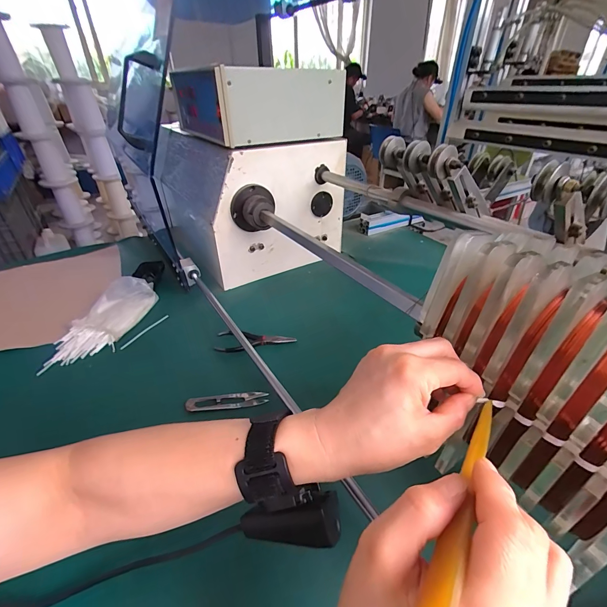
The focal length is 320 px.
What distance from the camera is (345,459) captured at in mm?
201

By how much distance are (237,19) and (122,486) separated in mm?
1164

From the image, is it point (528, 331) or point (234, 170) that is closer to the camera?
point (528, 331)

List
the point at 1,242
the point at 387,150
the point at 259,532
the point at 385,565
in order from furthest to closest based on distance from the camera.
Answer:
1. the point at 1,242
2. the point at 387,150
3. the point at 259,532
4. the point at 385,565

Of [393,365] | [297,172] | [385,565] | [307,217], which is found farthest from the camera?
[307,217]

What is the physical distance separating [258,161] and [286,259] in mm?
214

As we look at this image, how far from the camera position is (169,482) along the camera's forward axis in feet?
0.721

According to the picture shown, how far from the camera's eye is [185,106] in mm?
638

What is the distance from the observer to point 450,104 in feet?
2.882

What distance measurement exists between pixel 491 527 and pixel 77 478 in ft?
0.830

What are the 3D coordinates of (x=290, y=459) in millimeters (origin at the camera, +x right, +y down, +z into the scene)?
(-8, 101, 206)

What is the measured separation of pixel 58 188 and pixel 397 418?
8.284 ft

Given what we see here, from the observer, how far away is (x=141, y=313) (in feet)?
1.907

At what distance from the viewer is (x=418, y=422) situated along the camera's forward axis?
19.7cm

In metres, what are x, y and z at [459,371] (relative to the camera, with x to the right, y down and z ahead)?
(0.103, 0.045, 0.209)

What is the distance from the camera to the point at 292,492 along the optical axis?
8.94 inches

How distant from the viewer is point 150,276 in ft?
2.165

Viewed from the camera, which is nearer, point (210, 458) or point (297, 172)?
point (210, 458)

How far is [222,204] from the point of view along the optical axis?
22.50 inches

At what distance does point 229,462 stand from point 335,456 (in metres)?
0.073

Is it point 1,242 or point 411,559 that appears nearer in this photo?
point 411,559

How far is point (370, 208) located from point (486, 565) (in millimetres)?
978

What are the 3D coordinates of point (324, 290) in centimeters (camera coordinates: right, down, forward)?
(4.8, -3.0, 71.4)
